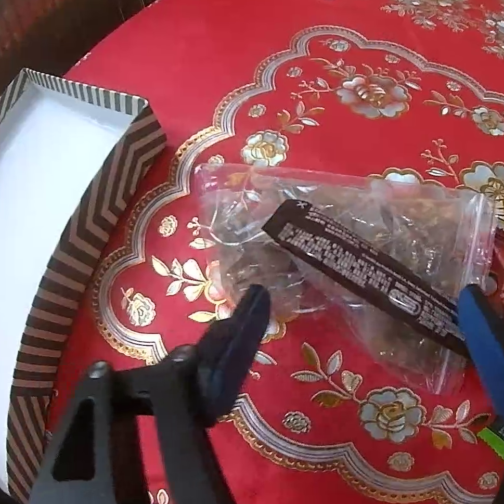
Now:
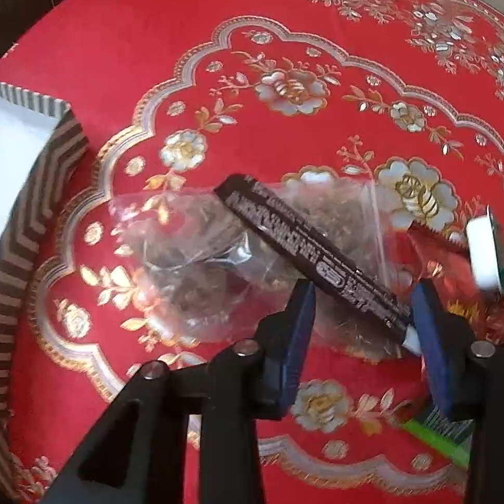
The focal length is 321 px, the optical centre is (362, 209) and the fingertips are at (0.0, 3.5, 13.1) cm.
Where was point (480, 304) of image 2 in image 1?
out of view
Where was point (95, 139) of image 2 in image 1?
[174, 138]
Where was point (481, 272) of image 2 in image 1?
out of view
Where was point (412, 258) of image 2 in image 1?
[496, 265]
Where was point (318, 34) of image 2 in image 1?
[395, 41]
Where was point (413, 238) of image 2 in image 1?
[496, 245]
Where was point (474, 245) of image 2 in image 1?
out of view
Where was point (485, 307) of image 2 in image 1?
out of view
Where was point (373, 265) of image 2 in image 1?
[458, 268]
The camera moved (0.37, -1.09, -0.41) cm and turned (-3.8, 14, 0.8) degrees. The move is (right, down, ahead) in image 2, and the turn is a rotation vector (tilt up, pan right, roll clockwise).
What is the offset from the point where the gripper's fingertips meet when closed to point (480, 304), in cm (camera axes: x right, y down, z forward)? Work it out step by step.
Same point in image 1: out of view, so can't triangulate
Depth ≈ 16.4 cm
Right of the camera ≈ 6.6 cm
Down from the camera ≈ 5.3 cm
From the fingertips = (right, down, depth) - fingertips = (6.6, 5.3, 16.4) - (0.0, 3.5, 13.1) = (6.6, 1.8, 3.3) cm
Between the fingers? no
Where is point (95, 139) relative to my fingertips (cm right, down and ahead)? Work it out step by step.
Same point in image 1: (174, 138)
Lens distortion: too large to triangulate
Depth ≈ 14.1 cm
Right of the camera ≈ -16.2 cm
Down from the camera ≈ -4.2 cm
From the fingertips = (right, down, depth) - fingertips = (-16.2, -4.2, 14.1) - (0.0, 3.5, 13.1) = (-16.2, -7.7, 1.0) cm
Between the fingers? no
